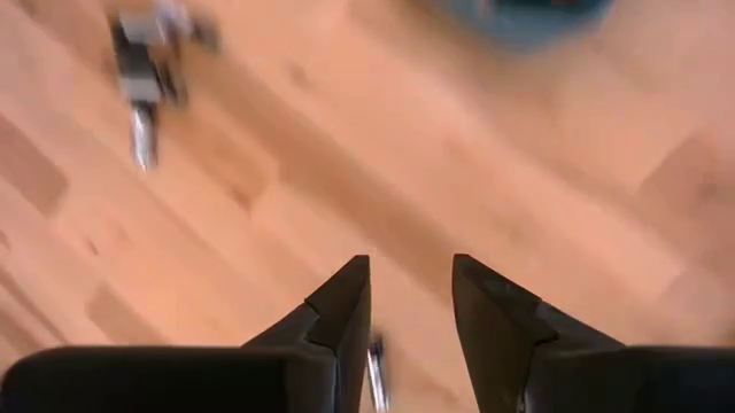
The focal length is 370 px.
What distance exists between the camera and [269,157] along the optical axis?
0.877ft

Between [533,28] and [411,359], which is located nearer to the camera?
[533,28]

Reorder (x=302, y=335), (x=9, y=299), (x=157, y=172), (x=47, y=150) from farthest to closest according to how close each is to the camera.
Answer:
(x=9, y=299) → (x=47, y=150) → (x=157, y=172) → (x=302, y=335)

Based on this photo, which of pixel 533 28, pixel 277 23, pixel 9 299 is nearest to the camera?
pixel 533 28

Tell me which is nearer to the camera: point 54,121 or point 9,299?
point 54,121

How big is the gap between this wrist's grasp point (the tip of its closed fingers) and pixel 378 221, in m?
0.145

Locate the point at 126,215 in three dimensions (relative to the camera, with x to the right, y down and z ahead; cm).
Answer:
(-20.1, 0.3, 30.1)

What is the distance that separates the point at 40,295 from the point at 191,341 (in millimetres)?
159

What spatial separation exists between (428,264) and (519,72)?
0.435ft

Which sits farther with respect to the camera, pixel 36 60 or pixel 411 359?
pixel 36 60

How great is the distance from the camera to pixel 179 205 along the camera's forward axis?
28.9cm

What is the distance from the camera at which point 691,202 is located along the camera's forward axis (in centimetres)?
20.9

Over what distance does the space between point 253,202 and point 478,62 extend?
0.182m

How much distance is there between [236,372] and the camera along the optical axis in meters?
0.035

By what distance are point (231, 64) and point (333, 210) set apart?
0.425 feet

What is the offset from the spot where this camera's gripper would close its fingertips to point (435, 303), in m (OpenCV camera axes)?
(0.032, 0.044, 0.141)

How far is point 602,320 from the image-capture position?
0.226m

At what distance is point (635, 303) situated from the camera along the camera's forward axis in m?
0.221

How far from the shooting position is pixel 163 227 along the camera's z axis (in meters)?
0.294

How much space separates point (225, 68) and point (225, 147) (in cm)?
5.7

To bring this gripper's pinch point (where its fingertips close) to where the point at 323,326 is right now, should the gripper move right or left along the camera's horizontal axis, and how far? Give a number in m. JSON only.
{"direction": "left", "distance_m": 0.019}

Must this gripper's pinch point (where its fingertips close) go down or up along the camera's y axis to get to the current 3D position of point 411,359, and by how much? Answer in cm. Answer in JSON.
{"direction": "down", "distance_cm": 8.5}

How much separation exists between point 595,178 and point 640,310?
8.4 cm

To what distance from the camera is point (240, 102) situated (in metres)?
0.268

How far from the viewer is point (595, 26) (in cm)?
21.2

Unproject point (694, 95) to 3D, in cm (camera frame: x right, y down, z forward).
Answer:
(17.9, -6.4, 20.4)

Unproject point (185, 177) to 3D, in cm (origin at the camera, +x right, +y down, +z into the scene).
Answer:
(-14.5, -2.6, 28.5)
